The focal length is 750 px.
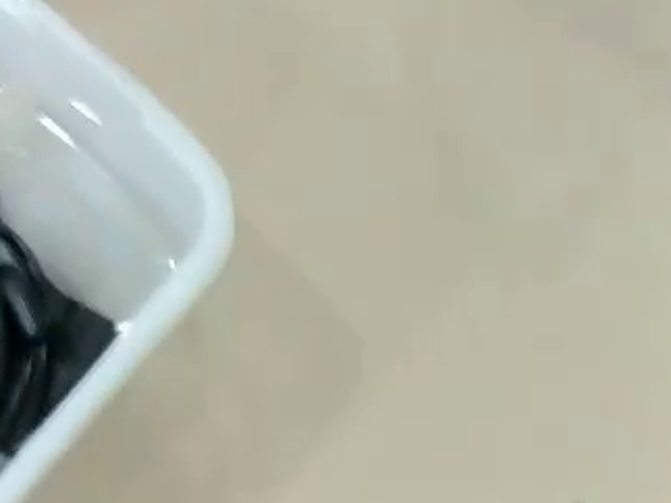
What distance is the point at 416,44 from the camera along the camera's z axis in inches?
17.66

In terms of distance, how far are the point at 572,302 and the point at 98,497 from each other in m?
0.290

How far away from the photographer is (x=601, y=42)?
1.531 feet

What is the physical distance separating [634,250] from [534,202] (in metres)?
0.071

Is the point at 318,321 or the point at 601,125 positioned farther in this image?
the point at 601,125

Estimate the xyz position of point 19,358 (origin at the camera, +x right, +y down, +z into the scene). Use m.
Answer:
(-0.141, 0.046, 0.314)

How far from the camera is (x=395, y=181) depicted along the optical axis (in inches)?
16.87

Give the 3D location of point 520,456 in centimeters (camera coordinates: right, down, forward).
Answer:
(10.5, 11.4, 40.4)

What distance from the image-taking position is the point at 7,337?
0.310 meters

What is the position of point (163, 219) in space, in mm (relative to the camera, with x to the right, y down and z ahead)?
(-92, -18, 394)

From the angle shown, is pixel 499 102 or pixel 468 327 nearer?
pixel 468 327

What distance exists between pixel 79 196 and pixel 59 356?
0.104 m

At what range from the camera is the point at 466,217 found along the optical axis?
1.409ft

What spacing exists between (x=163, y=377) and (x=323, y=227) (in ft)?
0.393

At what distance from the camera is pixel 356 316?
1.345 feet

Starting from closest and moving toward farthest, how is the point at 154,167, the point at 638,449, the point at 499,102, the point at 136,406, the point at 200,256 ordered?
the point at 200,256 → the point at 154,167 → the point at 136,406 → the point at 638,449 → the point at 499,102

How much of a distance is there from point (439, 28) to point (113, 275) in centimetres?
24.5

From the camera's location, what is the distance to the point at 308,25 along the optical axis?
443mm

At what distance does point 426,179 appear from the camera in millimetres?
431

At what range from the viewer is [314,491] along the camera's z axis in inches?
15.23

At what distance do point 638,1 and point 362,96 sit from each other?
217 millimetres

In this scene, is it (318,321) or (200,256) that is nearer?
(200,256)

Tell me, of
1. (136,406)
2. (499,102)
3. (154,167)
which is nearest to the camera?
(154,167)
